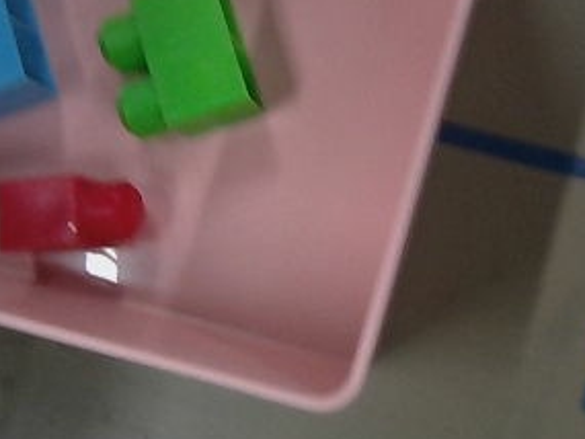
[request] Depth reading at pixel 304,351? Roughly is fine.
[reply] approximately 42 centimetres
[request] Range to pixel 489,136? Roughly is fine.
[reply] approximately 42 centimetres
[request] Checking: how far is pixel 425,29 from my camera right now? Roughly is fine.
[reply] approximately 43 centimetres
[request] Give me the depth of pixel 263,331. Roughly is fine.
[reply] approximately 43 centimetres
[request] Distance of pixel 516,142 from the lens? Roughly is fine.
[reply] approximately 42 centimetres
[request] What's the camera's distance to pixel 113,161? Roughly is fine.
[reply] approximately 45 centimetres
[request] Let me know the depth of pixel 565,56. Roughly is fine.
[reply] approximately 42 centimetres
